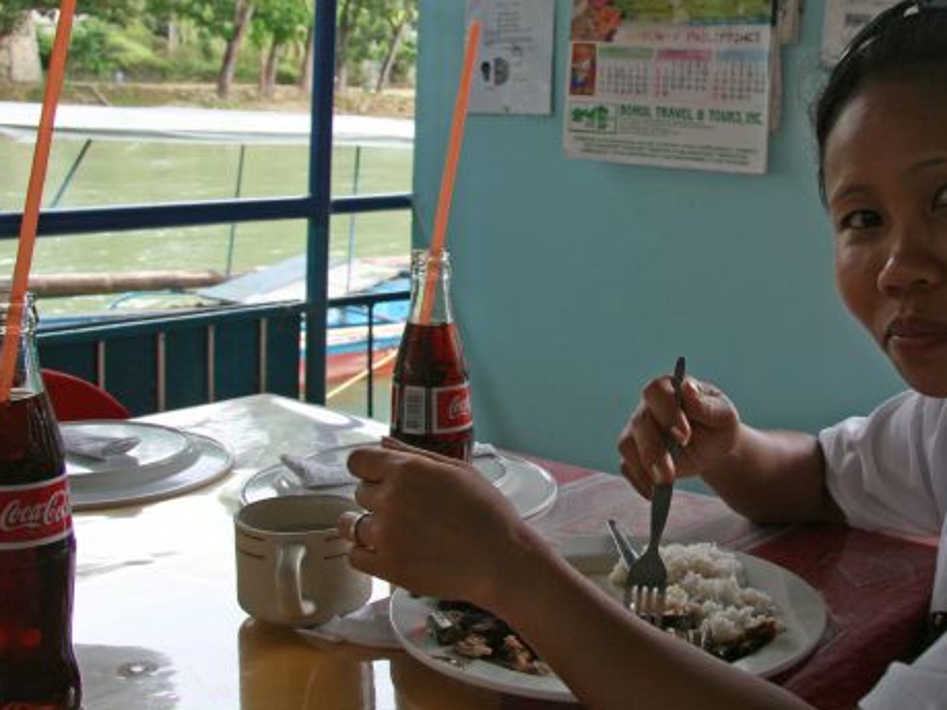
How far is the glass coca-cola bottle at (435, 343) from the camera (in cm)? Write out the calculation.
Edge pixels: (426, 250), (426, 450)
Real size ≈ 20.1 cm
Apparent size = 450 − 250 = 200 px
Focal length ≈ 1150 px
Distance = focal length × real size / apparent size = 1150 × 20.1 / 200 = 115.6 cm
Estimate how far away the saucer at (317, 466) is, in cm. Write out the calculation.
Edge pixels: (252, 474), (558, 490)
Real size ≈ 36.9 cm
Apparent size = √((558 − 252)² + (490 − 474)²) = 306 px
Distance = focal length × real size / apparent size = 1150 × 36.9 / 306 = 138.7 cm
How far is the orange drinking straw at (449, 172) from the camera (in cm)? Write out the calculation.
Edge pixels: (475, 20), (425, 323)
Real size ≈ 28.4 cm
Apparent size = √((475 − 425)² + (323 − 20)²) = 307 px
Distance = focal length × real size / apparent size = 1150 × 28.4 / 307 = 106.4 cm
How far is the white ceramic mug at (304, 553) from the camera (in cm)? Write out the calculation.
Edge pixels: (236, 582), (373, 583)
Real size ≈ 11.6 cm
Apparent size = √((373 − 236)² + (583 − 582)²) = 137 px
Distance = focal length × real size / apparent size = 1150 × 11.6 / 137 = 97.4 cm
